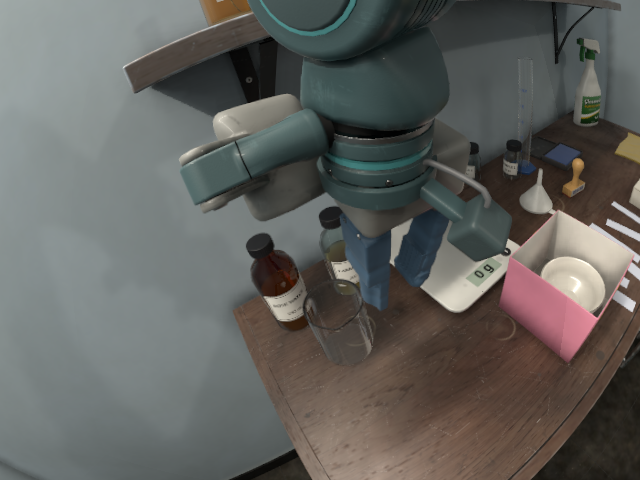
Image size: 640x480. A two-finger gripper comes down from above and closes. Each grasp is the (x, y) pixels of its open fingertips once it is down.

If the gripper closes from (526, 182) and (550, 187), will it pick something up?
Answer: Yes

